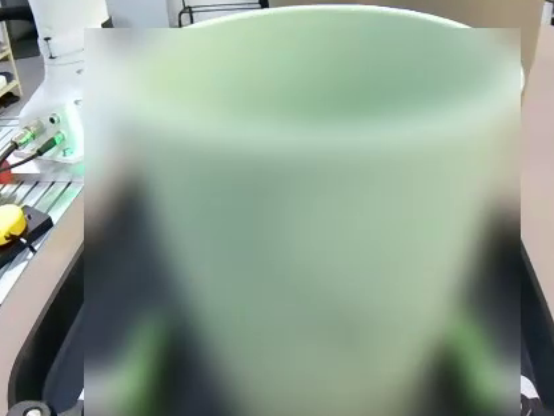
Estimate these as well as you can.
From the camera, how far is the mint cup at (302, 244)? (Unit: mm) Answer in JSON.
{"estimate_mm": 86}
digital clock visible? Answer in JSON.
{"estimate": false}
